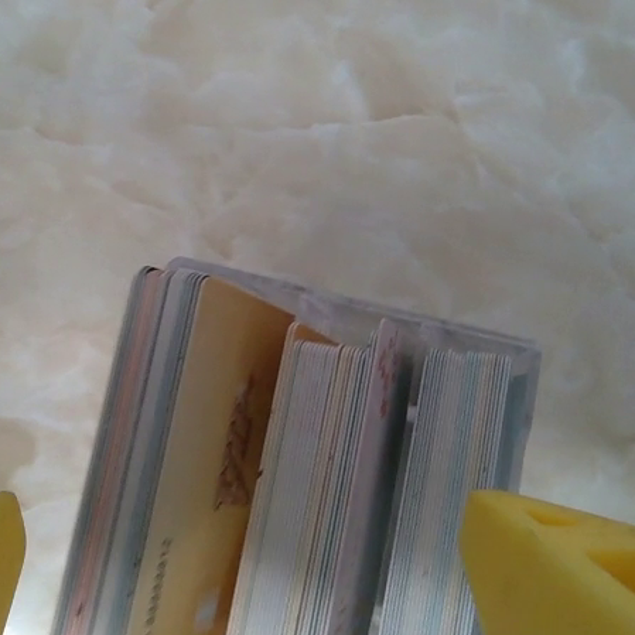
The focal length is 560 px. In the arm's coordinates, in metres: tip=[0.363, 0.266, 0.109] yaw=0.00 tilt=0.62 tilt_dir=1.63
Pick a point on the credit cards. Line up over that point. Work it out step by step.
Credit cards: pixel (268, 487)
Where the gripper would land: (247, 489)
Gap right in the image ≈ 0.005 m
Gap up in the image ≈ 0.000 m
Image right, in the arm's axes = (cos(yaw), sin(yaw)) = (cos(0.00), sin(0.00)) = (1.000, 0.000)
Image up, in the arm's axes = (-sin(yaw), cos(yaw)) = (0.000, 1.000)
Move = gap right × image right + gap up × image up = 0.005 × (1.000, 0.000) + 0.000 × (0.000, 1.000) = (0.005, 0.000) m
Goal = tip + move = (0.363, 0.266) + (0.005, 0.000) = (0.368, 0.266) m
Distance to move = √(0.005² + 0.000²) = 0.005 m
Lined up already (within 0.02 m)? 0.005 < 0.02, so yes
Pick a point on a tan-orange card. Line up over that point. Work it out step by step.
Tan-orange card: pixel (198, 458)
Where the gripper would land: (247, 489)
Gap right in the image ≈ -0.011 m
Gap up in the image ≈ 0.007 m
Image right, in the arm's axes = (cos(yaw), sin(yaw)) = (cos(0.00), sin(0.00)) = (1.000, 0.000)
Image up, in the arm's axes = (-sin(yaw), cos(yaw)) = (0.000, 1.000)
Move = gap right × image right + gap up × image up = -0.011 × (1.000, 0.000) + 0.007 × (0.000, 1.000) = (-0.011, 0.007) m
Goal = tip + move = (0.363, 0.266) + (-0.011, 0.007) = (0.352, 0.273) m
Distance to move = √((-0.011)² + 0.007²) = 0.013 m
Lined up already (within 0.02 m)? 0.013 < 0.02, so yes
